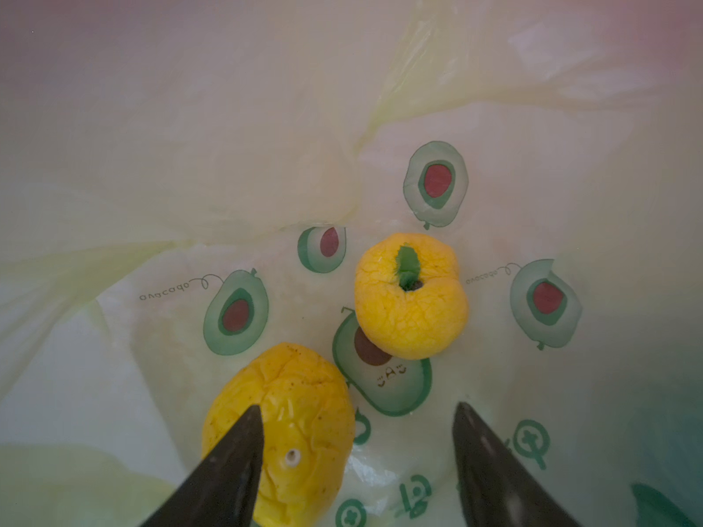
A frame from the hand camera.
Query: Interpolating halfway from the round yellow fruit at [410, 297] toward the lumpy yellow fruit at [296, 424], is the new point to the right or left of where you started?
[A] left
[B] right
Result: A
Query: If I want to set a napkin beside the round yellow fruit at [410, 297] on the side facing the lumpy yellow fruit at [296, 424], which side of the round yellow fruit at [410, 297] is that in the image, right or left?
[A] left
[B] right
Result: A
